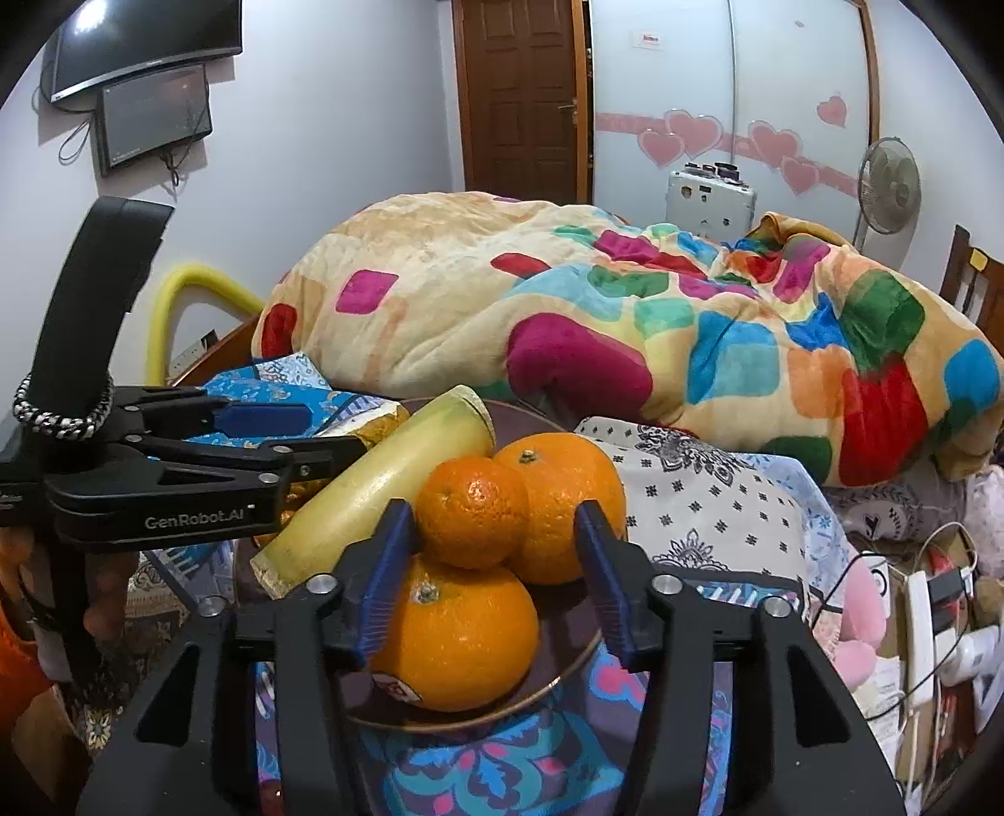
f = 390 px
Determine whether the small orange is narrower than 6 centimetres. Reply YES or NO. YES
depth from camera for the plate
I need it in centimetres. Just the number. 11.7
